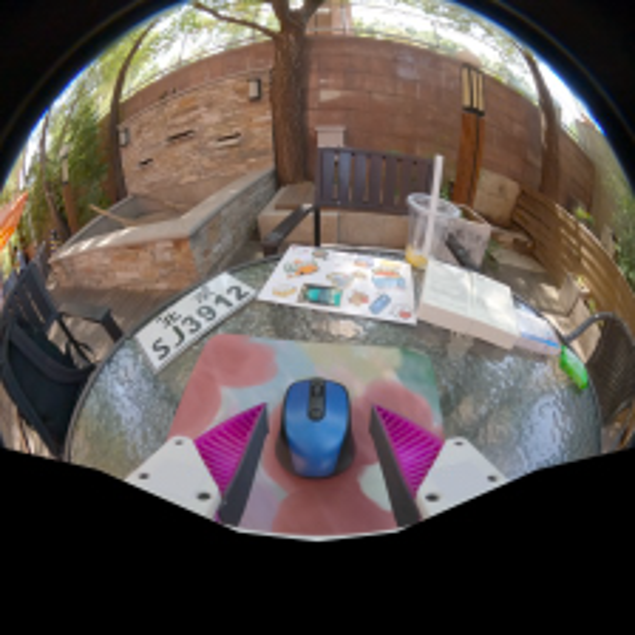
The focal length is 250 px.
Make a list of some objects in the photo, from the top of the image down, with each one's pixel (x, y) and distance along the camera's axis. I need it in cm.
brown wooden chair: [352, 180]; 88.8 cm
clear plastic cup: [418, 205]; 31.6 cm
white sticker sheet: [318, 279]; 36.1 cm
white book: [454, 299]; 28.6 cm
white license plate: [208, 304]; 31.9 cm
colorful mouse pad: [233, 372]; 24.4 cm
blue computer mouse: [316, 440]; 16.2 cm

